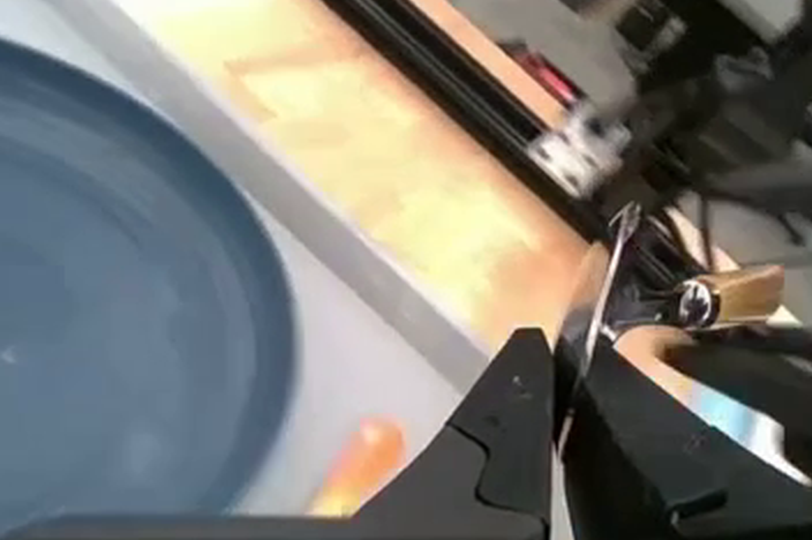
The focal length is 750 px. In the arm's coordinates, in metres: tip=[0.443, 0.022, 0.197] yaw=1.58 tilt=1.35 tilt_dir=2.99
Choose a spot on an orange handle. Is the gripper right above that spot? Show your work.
Orange handle: pixel (370, 458)
Spot straight below the gripper: below the picture
Gap right in the picture ≈ 0.059 m
Gap up in the picture ≈ 0.130 m
Picture right, in the arm's axes = (cos(yaw), sin(yaw)) = (cos(1.58), sin(1.58)) = (-0.009, 1.000)
Picture up, in the arm's axes = (-sin(yaw), cos(yaw)) = (-1.000, -0.009)
Move = gap right × picture right + gap up × picture up = 0.059 × (-0.009, 1.000) + 0.130 × (-1.000, -0.009) = (-0.131, 0.058) m
Target = tip + move = (0.443, 0.022) + (-0.131, 0.058) = (0.312, 0.080) m
Length of the move = √((-0.131)² + 0.058²) = 0.143 m
Lined up (within 0.02 m)? 0.143 ≥ 0.02, so no
